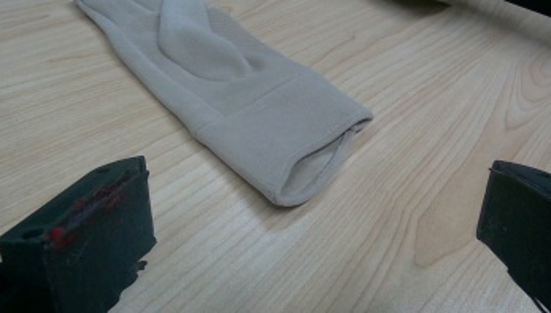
farther of pixel (494, 302) and pixel (23, 256) = pixel (494, 302)
farther of pixel (497, 34) and pixel (323, 302) = pixel (497, 34)
farther of pixel (388, 8) and pixel (150, 96) = pixel (388, 8)
pixel (50, 86) / pixel (494, 302) distance = 23.9 centimeters
pixel (323, 302) distance from pixel (150, 96) = 14.4 centimeters
